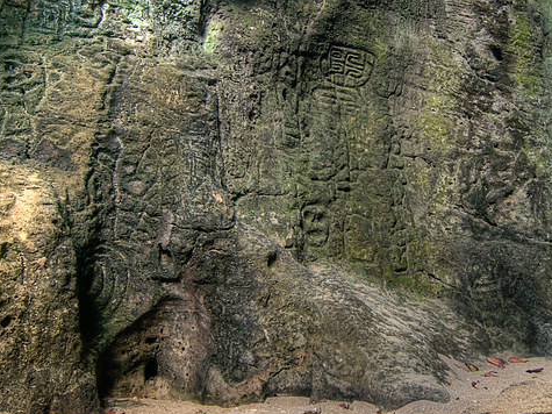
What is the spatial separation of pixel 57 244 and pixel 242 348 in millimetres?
985

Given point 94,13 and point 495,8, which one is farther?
point 495,8

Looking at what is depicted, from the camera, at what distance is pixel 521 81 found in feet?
15.1

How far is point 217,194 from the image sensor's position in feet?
11.1

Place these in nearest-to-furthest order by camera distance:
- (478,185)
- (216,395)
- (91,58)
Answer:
1. (216,395)
2. (91,58)
3. (478,185)

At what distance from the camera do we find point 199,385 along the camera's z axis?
3.03m

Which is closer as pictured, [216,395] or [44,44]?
[216,395]

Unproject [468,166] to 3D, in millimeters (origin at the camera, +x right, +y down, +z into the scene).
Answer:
(1456, -302, 4274)

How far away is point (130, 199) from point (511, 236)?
2.64m

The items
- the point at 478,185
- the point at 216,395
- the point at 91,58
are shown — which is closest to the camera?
the point at 216,395

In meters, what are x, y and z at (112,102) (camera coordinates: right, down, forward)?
(-0.89, -0.58, 3.46)

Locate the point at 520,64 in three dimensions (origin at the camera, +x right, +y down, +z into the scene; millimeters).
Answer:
(2031, -1188, 4640)

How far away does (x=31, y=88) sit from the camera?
345 centimetres

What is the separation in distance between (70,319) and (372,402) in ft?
4.68

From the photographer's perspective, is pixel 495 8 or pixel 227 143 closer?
pixel 227 143

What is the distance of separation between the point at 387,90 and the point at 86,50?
204 centimetres

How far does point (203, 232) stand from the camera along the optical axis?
10.7 feet

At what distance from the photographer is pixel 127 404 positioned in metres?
2.96

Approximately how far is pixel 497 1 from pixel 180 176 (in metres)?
3.14

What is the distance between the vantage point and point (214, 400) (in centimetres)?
295

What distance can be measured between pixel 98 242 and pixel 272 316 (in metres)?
0.95

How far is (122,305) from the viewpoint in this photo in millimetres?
3104

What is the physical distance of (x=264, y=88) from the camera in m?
3.90
